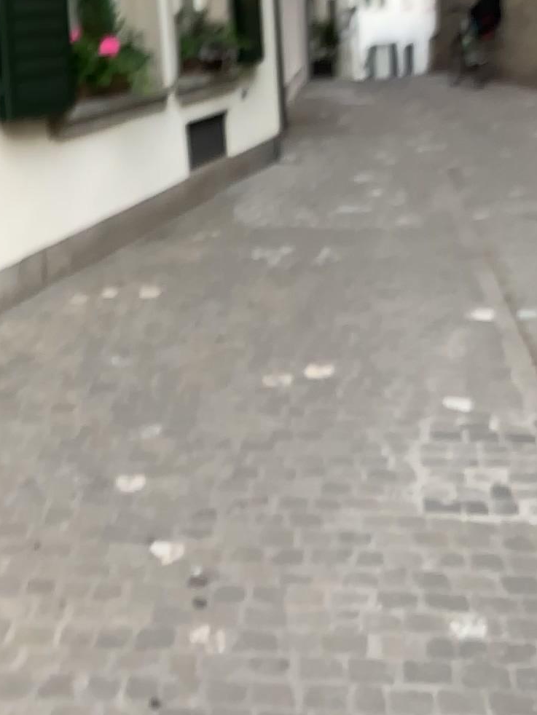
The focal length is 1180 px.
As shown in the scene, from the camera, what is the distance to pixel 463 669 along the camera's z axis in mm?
2657

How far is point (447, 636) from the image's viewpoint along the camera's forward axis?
2787mm

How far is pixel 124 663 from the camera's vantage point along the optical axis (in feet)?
8.77

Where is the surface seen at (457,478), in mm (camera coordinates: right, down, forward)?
(572, 364, 3641)

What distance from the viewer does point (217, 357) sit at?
15.7ft

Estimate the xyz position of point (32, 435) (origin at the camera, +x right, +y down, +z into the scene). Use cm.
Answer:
(-81, 27, 401)

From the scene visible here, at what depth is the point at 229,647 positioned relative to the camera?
274 centimetres

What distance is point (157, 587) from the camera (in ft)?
9.88

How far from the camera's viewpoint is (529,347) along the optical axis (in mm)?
4841

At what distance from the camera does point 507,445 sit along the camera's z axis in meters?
3.88

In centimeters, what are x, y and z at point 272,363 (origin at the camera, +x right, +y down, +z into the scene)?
(1, 2, 472)

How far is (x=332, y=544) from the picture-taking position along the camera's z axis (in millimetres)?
3242
